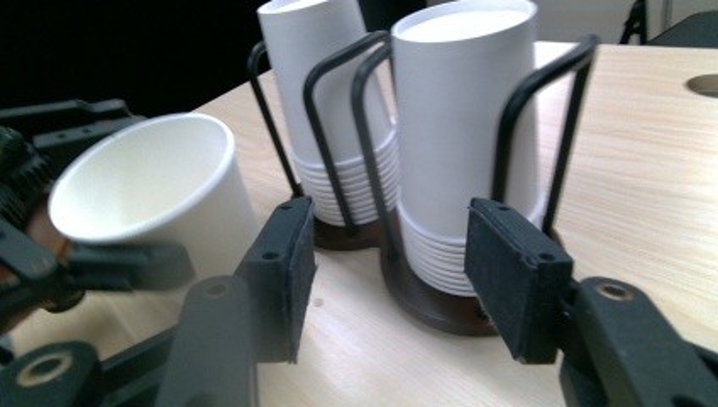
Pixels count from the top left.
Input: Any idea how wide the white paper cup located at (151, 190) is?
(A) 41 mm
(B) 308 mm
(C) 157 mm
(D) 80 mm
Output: D
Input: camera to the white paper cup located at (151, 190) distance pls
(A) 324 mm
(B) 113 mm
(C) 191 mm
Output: C
